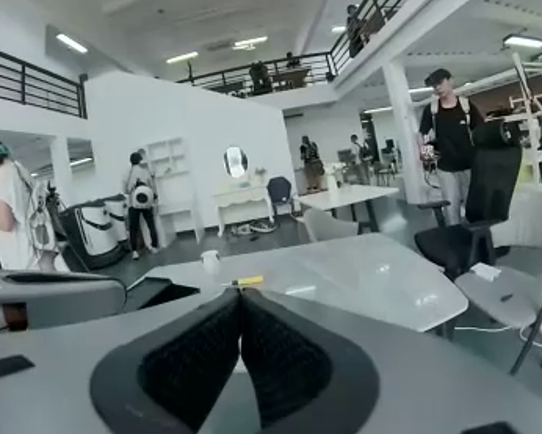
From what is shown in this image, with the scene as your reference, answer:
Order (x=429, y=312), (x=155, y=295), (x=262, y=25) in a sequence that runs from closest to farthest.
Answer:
(x=429, y=312)
(x=155, y=295)
(x=262, y=25)

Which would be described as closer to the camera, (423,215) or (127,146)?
(423,215)

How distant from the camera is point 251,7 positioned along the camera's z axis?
222.04 inches

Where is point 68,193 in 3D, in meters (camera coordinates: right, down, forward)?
(-3.602, -0.284, 3.317)

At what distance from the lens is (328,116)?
657.1 cm

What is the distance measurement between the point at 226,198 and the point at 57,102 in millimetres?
4025

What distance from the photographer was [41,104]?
289.4 cm

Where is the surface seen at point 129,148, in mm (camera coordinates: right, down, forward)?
(-2766, -1282, 3957)

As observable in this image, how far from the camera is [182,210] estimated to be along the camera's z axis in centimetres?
404.2

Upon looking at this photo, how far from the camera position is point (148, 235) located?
12.947 feet

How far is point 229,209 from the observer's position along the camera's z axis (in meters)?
4.38

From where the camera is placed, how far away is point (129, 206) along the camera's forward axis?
3.80m

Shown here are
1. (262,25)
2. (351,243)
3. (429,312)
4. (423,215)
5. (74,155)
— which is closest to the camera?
(429,312)

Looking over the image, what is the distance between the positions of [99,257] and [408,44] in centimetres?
564.6

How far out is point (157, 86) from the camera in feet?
12.33

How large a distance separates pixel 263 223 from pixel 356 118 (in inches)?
189.08

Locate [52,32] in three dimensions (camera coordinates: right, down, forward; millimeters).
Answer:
(-5568, -4542, 3317)

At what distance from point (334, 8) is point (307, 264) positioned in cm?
866.5

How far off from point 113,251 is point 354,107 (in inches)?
285.09

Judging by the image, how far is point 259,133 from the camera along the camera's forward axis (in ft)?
13.82

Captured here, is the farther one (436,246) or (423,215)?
(423,215)

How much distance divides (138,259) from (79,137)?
2.78m
